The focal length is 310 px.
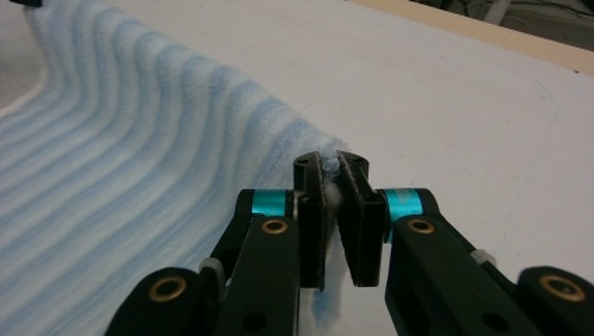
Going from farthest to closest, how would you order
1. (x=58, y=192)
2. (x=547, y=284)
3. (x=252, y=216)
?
(x=58, y=192) > (x=252, y=216) > (x=547, y=284)

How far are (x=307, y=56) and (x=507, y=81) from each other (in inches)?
5.81

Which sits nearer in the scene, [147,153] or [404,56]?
[147,153]

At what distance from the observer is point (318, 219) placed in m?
0.078

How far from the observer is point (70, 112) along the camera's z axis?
211 mm

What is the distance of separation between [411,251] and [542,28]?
171.6 cm

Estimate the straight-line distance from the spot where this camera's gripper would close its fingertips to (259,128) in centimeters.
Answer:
5.0

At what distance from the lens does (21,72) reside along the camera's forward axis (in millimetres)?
254

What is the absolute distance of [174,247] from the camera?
15.0cm

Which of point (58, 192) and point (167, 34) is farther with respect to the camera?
point (167, 34)

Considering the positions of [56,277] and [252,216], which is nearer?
[252,216]

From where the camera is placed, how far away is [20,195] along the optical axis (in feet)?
0.561

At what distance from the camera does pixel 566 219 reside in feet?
0.497

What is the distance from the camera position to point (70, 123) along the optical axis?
8.07 inches

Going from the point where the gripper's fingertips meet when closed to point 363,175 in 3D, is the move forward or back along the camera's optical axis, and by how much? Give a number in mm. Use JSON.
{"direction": "back", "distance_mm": 22}

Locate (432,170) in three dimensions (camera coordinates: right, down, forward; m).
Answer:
(0.078, 0.001, 0.173)

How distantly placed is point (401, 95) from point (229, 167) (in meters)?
0.132

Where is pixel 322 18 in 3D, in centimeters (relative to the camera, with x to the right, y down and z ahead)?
(2.5, -13.6, 27.4)

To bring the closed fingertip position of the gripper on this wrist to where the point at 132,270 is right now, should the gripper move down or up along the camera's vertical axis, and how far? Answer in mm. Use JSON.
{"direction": "down", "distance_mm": 40}

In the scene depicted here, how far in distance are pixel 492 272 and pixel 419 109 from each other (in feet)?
0.526

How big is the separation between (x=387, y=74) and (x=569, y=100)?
12.0 cm

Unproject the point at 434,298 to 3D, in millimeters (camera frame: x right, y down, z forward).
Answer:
(24, 22, 52)

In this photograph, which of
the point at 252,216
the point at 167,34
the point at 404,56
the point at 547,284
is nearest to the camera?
the point at 547,284

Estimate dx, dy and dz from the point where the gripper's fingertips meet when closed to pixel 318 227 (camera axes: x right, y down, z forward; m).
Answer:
(-0.003, 0.007, -0.034)

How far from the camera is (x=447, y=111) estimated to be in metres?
0.201

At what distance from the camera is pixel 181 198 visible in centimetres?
16.5

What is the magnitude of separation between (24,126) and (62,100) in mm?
29
